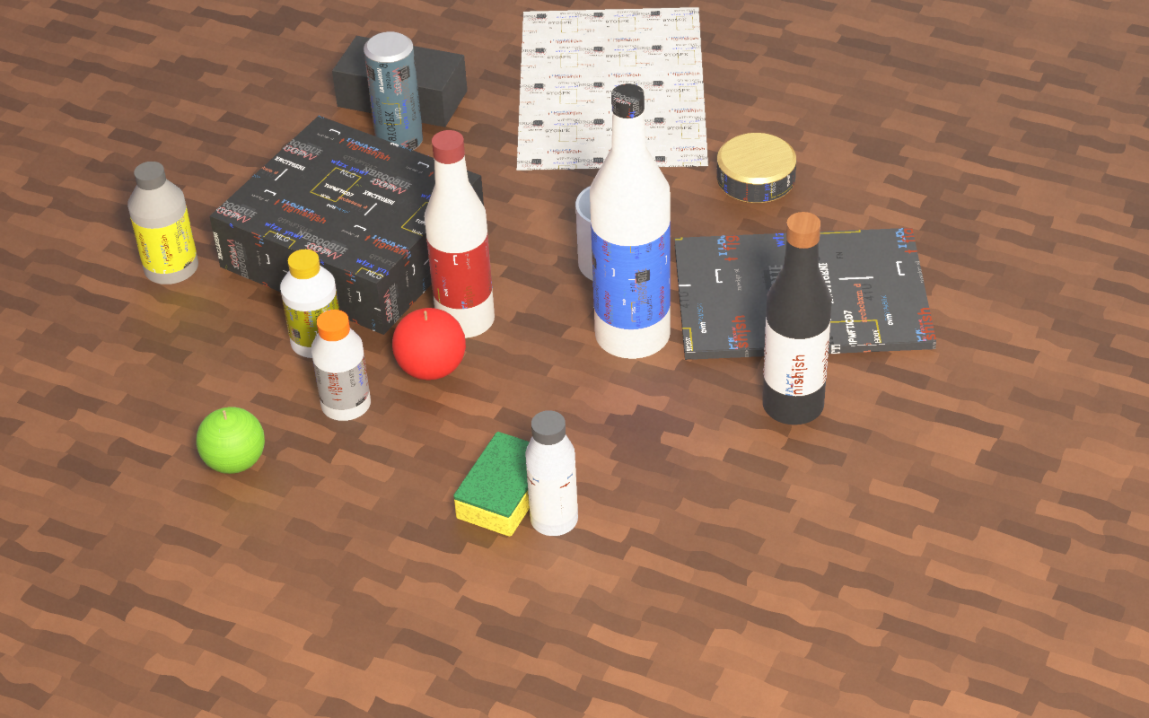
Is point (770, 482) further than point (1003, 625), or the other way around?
point (770, 482)

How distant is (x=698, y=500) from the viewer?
1.92 m

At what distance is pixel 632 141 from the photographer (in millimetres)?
1894

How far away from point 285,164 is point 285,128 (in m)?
0.17

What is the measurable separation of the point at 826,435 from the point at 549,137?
536 mm

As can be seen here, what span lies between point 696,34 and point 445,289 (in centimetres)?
57.1

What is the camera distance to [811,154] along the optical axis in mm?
2275

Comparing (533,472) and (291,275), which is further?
(291,275)

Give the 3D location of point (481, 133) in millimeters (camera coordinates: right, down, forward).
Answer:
(-104, -253, 2321)

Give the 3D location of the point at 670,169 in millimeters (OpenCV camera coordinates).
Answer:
(106, -208, 2265)

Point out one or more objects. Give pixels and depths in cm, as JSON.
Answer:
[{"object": "book", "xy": [852, 273], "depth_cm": 212.0}]

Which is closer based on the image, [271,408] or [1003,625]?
[1003,625]

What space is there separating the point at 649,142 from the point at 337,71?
0.36 m

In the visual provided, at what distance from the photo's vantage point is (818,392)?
196.8cm

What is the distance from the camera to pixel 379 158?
218.1 cm

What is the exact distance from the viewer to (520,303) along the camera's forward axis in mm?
2121

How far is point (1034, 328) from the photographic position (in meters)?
2.07

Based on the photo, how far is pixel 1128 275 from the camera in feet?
6.96
